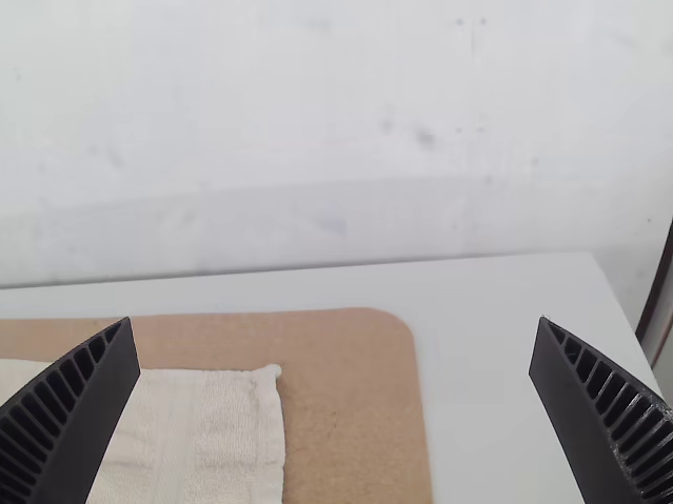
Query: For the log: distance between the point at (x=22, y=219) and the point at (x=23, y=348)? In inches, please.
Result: about 16.4 in
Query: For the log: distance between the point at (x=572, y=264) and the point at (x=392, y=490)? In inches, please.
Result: about 11.0 in
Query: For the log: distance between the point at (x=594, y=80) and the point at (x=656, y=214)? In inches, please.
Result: about 10.7 in
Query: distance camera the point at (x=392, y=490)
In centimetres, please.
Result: about 32.1 cm
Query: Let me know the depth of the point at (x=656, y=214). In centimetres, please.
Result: about 79.4 cm
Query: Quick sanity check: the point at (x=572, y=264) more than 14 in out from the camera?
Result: yes
